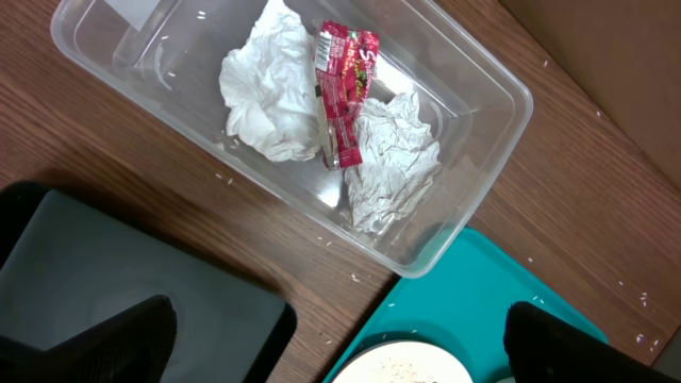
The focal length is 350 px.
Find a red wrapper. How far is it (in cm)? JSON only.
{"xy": [346, 54], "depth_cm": 32.4}
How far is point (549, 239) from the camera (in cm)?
42.5
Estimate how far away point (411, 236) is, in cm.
32.5
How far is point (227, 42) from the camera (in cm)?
32.9
